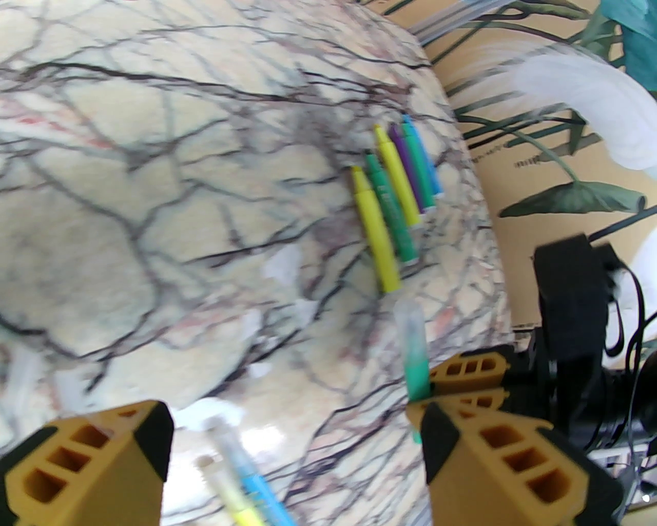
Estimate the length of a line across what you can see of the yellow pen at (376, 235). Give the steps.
True size ~ 11.7 cm
Opposite edges: (356, 166), (393, 290)
Apparent size = sqrt((393 - 356)**2 + (290 - 166)**2) = 129 px
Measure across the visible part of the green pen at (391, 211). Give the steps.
True size ~ 12.2 cm
Opposite edges: (368, 149), (411, 264)
Apparent size = sqrt((411 - 368)**2 + (264 - 149)**2) = 123 px
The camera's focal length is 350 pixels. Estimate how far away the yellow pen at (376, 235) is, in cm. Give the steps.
Distance = focal length * true size / apparent size = 350 * 11.7 / 129 = 31.7 cm
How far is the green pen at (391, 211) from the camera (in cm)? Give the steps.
Distance = focal length * true size / apparent size = 350 * 12.2 / 123 = 34.7 cm
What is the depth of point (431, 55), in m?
0.624
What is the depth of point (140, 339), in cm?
16.7
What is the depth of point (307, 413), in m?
0.227
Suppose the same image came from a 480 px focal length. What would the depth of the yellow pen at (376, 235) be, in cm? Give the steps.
Distance = focal length * true size / apparent size = 480 * 11.7 / 129 = 43.5 cm
